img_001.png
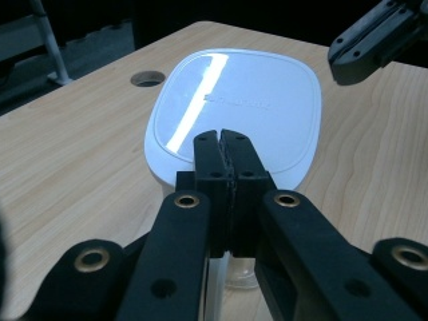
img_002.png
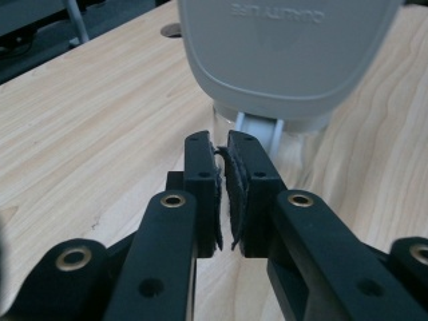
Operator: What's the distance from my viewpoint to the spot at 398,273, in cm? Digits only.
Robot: 5.9
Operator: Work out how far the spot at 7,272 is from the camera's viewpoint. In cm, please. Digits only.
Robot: 18.6
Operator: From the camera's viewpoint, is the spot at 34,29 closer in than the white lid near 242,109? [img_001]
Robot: no
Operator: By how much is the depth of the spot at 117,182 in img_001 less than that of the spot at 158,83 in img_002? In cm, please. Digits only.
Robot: 6.1
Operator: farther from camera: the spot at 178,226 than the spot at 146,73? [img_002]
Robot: no
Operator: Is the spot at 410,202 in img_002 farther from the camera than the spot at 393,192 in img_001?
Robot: no
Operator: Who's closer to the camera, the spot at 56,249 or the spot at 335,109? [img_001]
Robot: spot at 56,249
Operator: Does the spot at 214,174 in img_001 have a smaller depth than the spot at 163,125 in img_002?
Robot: yes
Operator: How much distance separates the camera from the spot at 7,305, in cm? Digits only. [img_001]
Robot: 18.4
